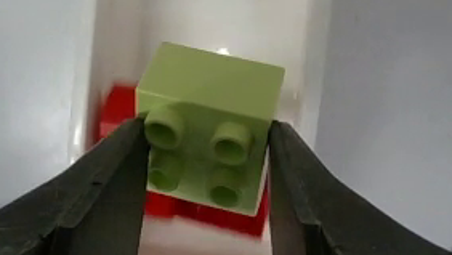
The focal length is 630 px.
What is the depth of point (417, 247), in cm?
7.7
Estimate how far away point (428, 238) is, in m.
0.30
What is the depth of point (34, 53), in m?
0.32
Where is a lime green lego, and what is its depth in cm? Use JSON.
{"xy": [207, 105], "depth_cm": 14.8}
